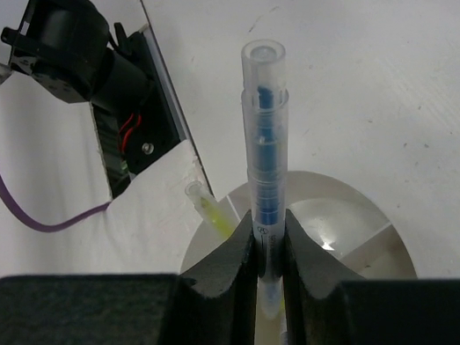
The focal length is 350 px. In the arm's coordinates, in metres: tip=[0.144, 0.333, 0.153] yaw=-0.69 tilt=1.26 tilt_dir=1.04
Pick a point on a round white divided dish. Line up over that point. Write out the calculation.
Round white divided dish: pixel (339, 218)
Where the gripper would land: (345, 244)
Gap right in the picture ~ -0.002 m
Gap up in the picture ~ 0.018 m
Picture right, in the arm's axes = (cos(yaw), sin(yaw)) = (cos(-0.69), sin(-0.69)) = (0.771, -0.637)
Picture up, in the arm's axes = (-sin(yaw), cos(yaw)) = (0.637, 0.771)
Move = gap right * picture right + gap up * picture up = -0.002 * (0.771, -0.637) + 0.018 * (0.637, 0.771) = (0.010, 0.015) m
Goal = tip + move = (0.144, 0.333) + (0.010, 0.015) = (0.154, 0.348) m
Length of the move = sqrt(0.010**2 + 0.015**2) = 0.018 m
Already lined up (within 0.02 m)? 0.018 < 0.02, so yes
